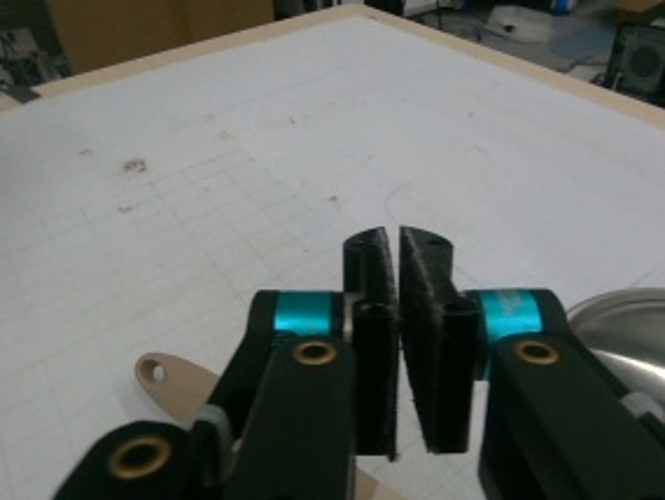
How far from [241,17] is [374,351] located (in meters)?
2.012

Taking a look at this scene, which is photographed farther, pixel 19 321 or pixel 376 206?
pixel 376 206

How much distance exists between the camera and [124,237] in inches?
12.31

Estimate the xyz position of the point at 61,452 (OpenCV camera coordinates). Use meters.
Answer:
(-0.110, 0.083, 0.207)

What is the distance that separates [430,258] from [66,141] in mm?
415

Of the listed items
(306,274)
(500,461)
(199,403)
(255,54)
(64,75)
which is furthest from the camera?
(64,75)

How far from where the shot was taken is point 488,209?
313 millimetres

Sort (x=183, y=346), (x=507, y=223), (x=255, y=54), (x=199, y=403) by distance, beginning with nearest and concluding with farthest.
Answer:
(x=199, y=403)
(x=183, y=346)
(x=507, y=223)
(x=255, y=54)

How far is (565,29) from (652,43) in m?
1.158

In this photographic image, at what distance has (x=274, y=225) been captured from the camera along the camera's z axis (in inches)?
12.28

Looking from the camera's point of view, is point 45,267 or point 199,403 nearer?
point 199,403

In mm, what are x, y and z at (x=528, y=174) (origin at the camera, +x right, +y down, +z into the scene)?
(132, -51, 339)

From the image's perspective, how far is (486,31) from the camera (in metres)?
2.405

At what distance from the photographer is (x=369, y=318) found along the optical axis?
2.84 inches

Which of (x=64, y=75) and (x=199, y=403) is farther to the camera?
(x=64, y=75)

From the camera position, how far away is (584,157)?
1.153ft

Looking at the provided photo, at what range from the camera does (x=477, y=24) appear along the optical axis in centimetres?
248.0

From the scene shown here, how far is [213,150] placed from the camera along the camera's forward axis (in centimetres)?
38.6

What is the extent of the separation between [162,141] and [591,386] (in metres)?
0.397

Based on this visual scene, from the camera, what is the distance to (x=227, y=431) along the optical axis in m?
0.061

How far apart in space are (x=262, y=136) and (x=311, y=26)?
10.33 inches

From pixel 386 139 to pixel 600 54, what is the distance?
7.143ft

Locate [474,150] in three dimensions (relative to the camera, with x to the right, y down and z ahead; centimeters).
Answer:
(10.3, -7.2, 36.5)
